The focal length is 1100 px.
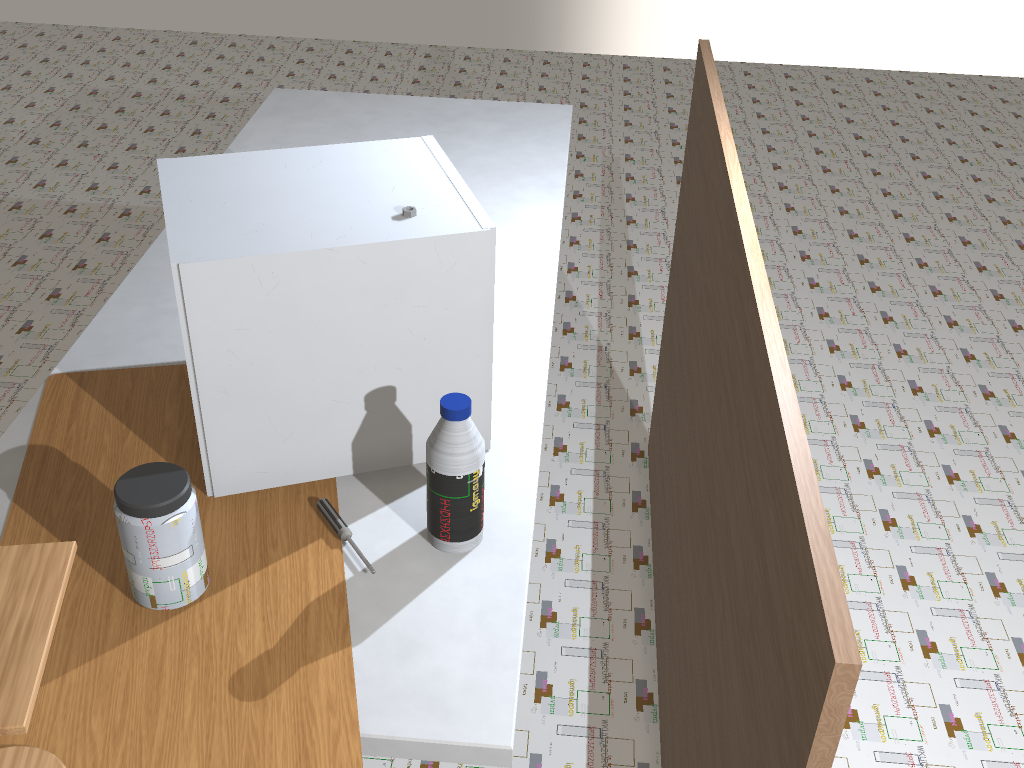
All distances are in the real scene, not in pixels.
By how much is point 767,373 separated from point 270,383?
523mm

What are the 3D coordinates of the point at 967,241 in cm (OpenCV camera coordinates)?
(155.0, -48.5, 374.1)

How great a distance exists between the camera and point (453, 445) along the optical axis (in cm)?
104.9

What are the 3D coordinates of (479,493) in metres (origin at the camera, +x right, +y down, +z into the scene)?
(-0.032, 0.109, 1.090)

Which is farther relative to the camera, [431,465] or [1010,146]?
[1010,146]

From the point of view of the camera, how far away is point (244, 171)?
1203 mm

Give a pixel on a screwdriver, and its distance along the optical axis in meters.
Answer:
(340,527), 1.121 meters

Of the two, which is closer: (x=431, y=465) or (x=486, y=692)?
(x=486, y=692)

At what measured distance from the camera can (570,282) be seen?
340.8 cm

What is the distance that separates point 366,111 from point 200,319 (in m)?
1.209

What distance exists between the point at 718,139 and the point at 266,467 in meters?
0.945

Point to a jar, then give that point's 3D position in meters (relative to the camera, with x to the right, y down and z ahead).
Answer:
(161, 535), at (-0.312, 0.135, 0.980)

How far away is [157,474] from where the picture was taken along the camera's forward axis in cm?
100.0

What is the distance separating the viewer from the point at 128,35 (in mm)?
5376

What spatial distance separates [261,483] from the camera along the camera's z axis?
3.882 feet

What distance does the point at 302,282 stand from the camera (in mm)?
1069

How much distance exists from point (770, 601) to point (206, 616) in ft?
1.779

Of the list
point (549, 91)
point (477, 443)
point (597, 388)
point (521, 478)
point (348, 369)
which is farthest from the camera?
point (549, 91)

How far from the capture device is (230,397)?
1.113 m
